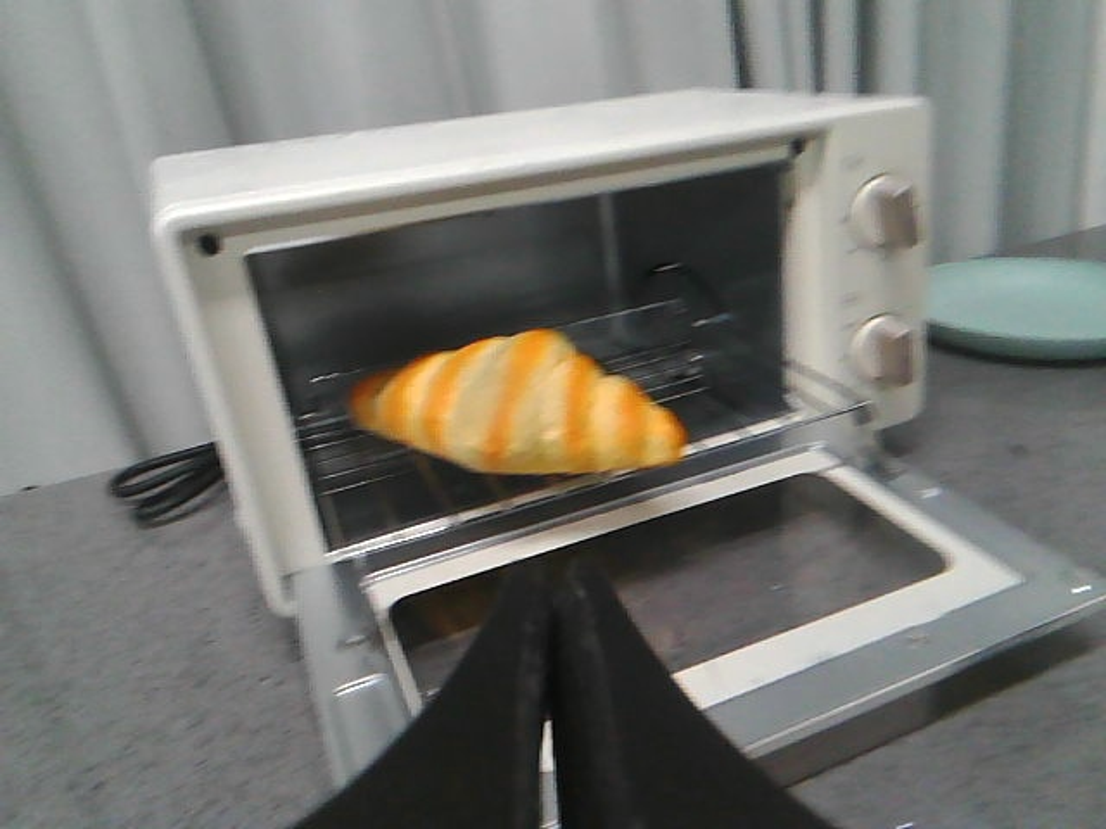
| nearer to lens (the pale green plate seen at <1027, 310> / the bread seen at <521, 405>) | The bread |
